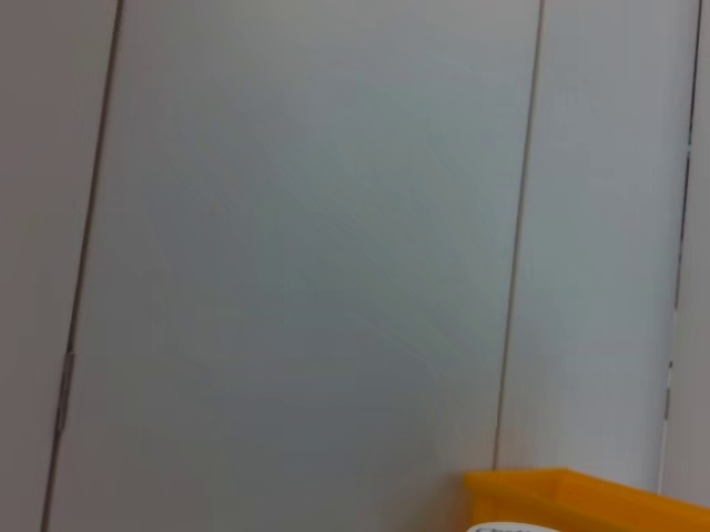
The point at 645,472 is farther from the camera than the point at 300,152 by 41.2 centimeters.
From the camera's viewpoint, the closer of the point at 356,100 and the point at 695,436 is the point at 356,100.
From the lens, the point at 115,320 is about 39.3 centimeters away.
